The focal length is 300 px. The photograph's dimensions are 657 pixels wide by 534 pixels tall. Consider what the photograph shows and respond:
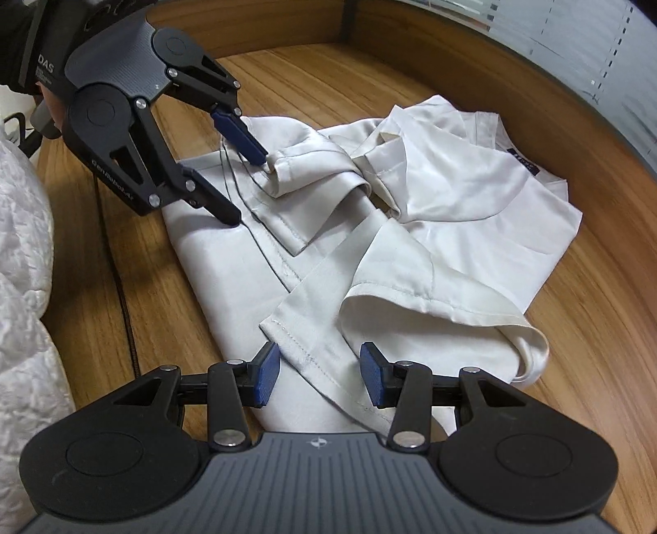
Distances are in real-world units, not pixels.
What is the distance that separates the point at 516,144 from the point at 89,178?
516 millimetres

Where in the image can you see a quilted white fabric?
[25, 263]

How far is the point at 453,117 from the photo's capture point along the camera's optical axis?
0.29 meters

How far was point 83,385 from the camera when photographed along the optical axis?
0.14 m

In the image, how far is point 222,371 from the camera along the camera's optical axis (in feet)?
0.28

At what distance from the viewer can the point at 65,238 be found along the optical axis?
0.19m

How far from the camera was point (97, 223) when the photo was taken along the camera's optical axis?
0.663 feet

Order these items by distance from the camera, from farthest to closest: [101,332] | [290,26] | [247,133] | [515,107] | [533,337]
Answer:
[290,26]
[515,107]
[247,133]
[101,332]
[533,337]

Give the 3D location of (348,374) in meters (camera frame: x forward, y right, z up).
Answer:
(0.141, 0.016, -0.046)

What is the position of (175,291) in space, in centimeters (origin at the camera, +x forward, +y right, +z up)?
(17.9, -8.8, -0.9)

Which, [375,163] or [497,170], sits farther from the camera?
[497,170]

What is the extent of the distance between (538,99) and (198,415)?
47.2 cm

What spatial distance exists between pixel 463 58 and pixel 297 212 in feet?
1.21

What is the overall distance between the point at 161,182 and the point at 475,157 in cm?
28.3

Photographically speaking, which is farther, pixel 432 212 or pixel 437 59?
pixel 437 59

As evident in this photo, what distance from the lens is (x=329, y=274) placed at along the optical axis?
6.67 inches

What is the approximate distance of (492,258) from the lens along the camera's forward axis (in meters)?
0.21

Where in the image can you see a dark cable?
(123, 304)

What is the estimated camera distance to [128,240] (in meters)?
0.20
